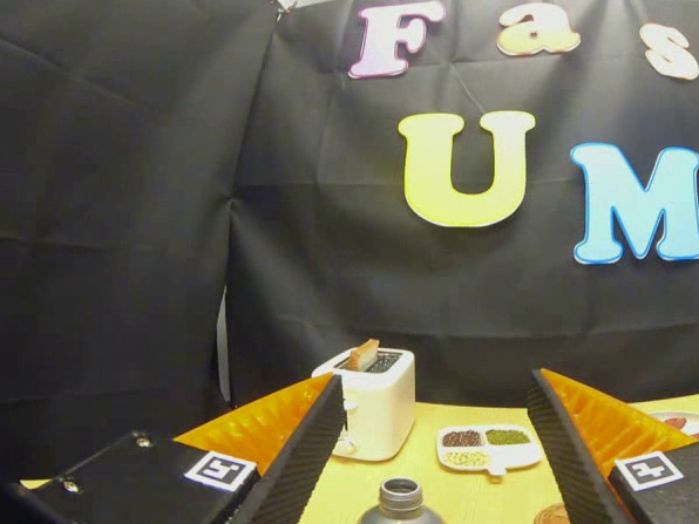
Report the depth value at the surface at <340, 217>.
A. 85.6 centimeters
B. 265.3 centimeters
C. 467.0 centimeters
D. 150.7 centimeters
Answer: A.
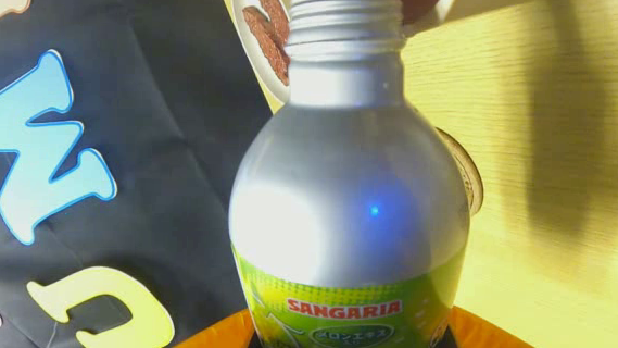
Report the depth value at the bottle located at <349, 218>.
A. 3.9 centimeters
B. 2.1 centimeters
C. 13.5 centimeters
D. 7.3 centimeters
Answer: D.
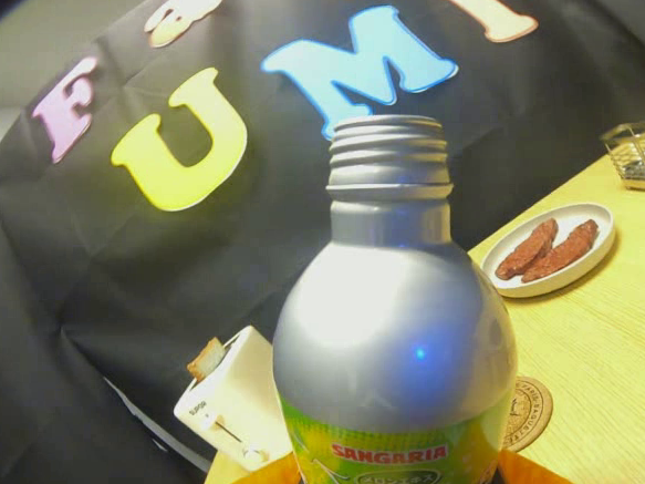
Report the depth value at the toaster located at <233, 400>.
A. 36.9 centimeters
B. 59.4 centimeters
Answer: A.
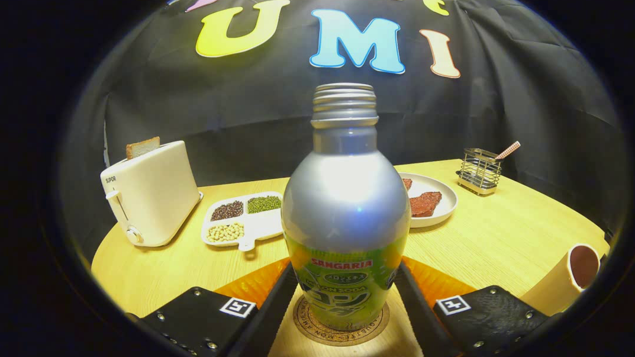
Report the depth value at the surface at <206, 141>.
A. 47.9 centimeters
B. 31.4 centimeters
Answer: A.
